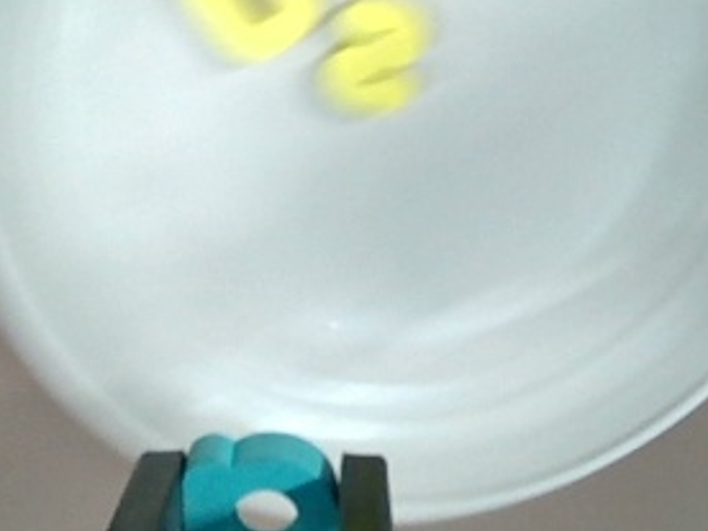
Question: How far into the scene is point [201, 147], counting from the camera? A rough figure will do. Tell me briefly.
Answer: The camera depth at point [201, 147] is 22 centimetres.

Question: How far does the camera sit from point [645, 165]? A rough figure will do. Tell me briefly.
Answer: Point [645, 165] has a depth from the camera of 24 centimetres.

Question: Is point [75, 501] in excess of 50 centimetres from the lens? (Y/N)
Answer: N.

